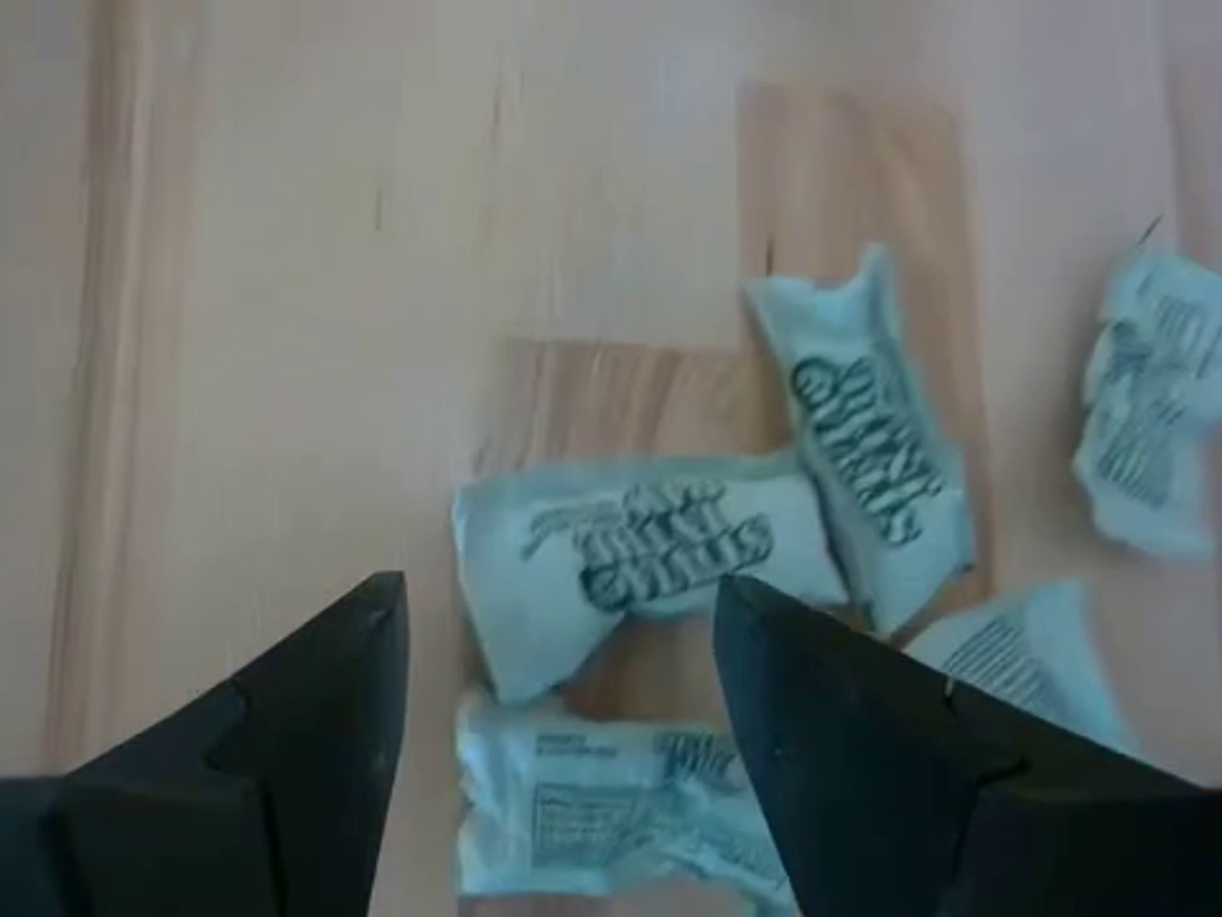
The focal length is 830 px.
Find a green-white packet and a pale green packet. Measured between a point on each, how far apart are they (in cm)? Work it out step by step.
Green-white packet: at (882, 457), depth ≈ 12.8 cm
Pale green packet: at (599, 543), depth ≈ 11.5 cm
Gap across the image ≈ 4.8 cm
Depth gap = 12.8 − 11.5 = 1.3 cm
Distance = √(gap across the image² + depth gap²) = √(4.8² + 1.3²) = 5.0 cm
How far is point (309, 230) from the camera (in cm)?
12.3
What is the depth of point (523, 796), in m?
0.109
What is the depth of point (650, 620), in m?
0.123
